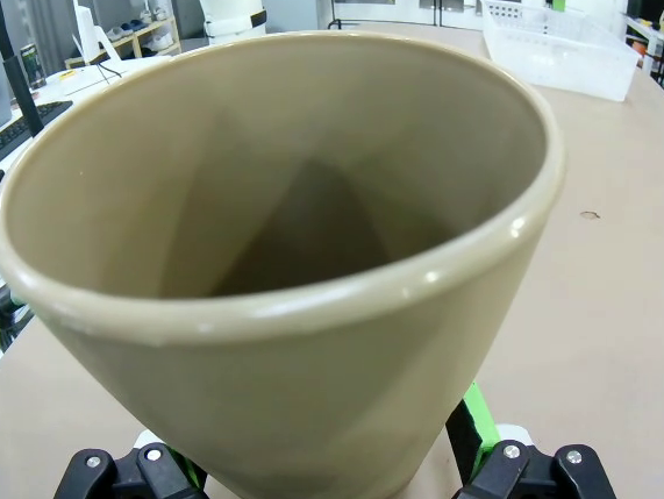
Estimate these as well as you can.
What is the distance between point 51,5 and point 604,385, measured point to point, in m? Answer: Around 3.320 metres
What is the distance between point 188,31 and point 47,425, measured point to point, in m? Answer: Around 4.866 metres
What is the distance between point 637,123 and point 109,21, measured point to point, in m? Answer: Around 3.318 metres
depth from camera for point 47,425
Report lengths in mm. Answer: Around 177 millimetres
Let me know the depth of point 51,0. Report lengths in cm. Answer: Around 207.9 centimetres
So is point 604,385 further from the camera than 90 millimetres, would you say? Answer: Yes
